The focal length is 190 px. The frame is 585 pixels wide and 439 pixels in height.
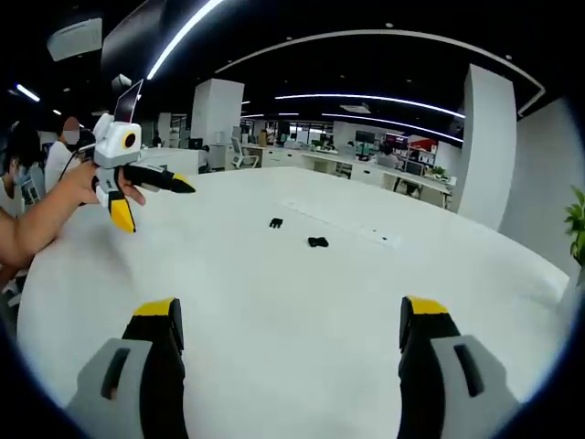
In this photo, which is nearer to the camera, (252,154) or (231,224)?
(231,224)

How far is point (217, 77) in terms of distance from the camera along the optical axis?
11.833 feet

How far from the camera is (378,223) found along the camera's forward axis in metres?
0.399

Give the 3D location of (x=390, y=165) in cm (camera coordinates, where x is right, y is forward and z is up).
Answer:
(183.0, 313.1, 95.4)

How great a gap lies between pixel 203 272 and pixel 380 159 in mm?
3683

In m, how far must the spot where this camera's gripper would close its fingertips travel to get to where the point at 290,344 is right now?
0.049

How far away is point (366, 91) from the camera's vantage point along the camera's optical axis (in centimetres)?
354.3

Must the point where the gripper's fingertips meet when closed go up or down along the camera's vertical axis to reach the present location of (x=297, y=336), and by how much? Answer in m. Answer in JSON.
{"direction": "down", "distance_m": 0.045}

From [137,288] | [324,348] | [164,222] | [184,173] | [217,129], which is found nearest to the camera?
[324,348]

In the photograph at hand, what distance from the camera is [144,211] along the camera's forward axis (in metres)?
0.329

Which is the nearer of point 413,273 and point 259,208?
point 413,273

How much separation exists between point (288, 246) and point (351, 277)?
0.334 ft

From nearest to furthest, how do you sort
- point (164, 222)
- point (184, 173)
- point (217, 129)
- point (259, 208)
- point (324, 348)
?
point (324, 348) < point (164, 222) < point (259, 208) < point (184, 173) < point (217, 129)

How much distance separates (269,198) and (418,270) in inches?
14.37

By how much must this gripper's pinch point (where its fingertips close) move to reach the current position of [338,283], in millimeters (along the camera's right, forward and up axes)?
(44, 84, -21)

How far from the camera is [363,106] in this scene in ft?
14.228

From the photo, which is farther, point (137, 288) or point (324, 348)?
point (137, 288)

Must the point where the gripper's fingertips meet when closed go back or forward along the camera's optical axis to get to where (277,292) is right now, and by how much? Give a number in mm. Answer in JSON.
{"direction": "forward", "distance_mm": 61}

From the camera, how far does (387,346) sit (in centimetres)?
12.7

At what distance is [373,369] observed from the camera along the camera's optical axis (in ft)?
0.351

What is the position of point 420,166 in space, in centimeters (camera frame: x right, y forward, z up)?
(242.2, 295.6, 95.7)

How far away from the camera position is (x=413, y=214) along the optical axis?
499mm

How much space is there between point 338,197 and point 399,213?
191 millimetres

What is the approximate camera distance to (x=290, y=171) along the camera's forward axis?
3.021ft

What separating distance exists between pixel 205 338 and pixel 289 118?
5830 millimetres

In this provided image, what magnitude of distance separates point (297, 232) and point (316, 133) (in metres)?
5.348

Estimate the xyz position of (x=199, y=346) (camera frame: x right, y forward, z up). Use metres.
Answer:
(-0.073, 0.115, -0.102)
